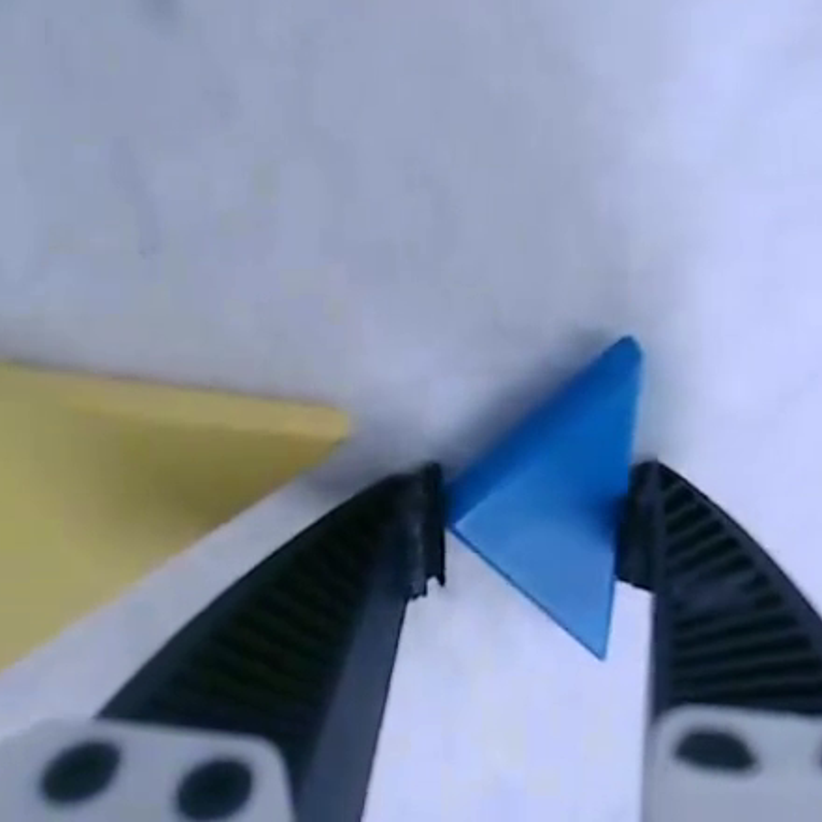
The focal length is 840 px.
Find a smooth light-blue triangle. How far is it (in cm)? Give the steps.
Location: (566, 456)
Endpoints: (455, 478), (622, 499)
Apparent size = sqrt((622 - 455)**2 + (499 - 478)**2) = 168 px
True size ~ 2.3 cm
Distance from the camera = focal length * true size / apparent size = 840 * 2.3 / 168 = 11.5 cm
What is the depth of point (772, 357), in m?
0.112
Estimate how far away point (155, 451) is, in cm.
10.8
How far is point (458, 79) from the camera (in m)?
0.095
